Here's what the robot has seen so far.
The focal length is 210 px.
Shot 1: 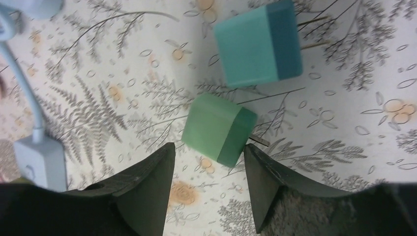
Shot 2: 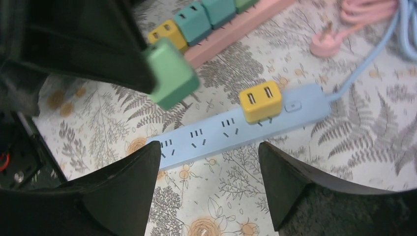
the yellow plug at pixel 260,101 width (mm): 40
